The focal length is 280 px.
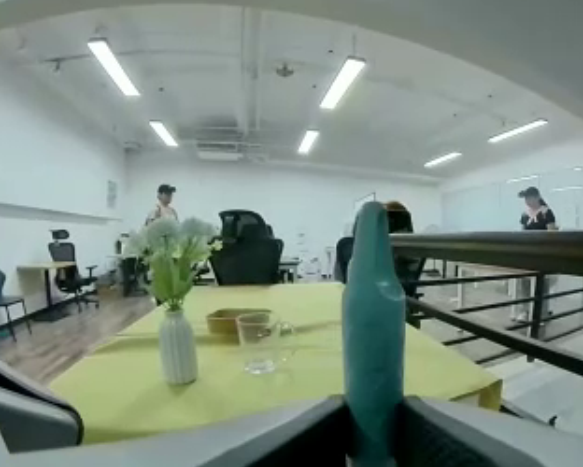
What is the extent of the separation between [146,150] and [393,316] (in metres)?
7.392

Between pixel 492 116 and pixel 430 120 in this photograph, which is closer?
pixel 492 116

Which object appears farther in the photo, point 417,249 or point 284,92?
point 284,92

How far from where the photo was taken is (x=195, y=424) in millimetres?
337

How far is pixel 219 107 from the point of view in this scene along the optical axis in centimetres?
513.2

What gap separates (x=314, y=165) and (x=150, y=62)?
145.61 inches

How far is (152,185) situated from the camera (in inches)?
247.39

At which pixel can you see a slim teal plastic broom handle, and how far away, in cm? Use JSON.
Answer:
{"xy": [370, 335], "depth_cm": 8.7}

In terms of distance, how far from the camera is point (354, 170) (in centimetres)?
624.4

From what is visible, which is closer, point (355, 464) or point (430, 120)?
point (355, 464)

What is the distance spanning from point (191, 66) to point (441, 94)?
3759mm

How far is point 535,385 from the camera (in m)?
1.134

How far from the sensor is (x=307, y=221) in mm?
6148

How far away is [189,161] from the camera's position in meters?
6.318

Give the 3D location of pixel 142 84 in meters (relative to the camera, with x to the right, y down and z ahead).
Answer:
(-2.482, -2.376, 4.336)

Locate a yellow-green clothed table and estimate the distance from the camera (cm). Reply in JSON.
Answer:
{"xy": [234, 374], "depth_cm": 49.0}

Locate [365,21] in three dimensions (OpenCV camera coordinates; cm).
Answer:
(32.8, -115.1, 130.7)

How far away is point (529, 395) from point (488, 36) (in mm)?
2185

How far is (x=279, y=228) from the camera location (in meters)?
6.148

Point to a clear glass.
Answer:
(258, 339)
